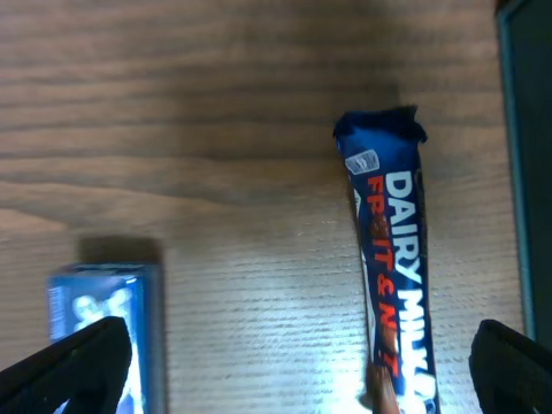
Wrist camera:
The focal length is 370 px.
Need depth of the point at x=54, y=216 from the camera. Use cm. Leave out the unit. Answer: 17.4
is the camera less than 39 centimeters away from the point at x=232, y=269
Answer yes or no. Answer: yes
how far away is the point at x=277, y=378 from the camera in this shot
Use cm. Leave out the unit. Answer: 16.8
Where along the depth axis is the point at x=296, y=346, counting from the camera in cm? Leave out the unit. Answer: 16.6
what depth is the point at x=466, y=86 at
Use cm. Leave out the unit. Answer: 15.2
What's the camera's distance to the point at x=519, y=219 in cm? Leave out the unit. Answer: 15.1
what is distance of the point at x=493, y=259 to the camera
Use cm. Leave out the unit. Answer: 15.5
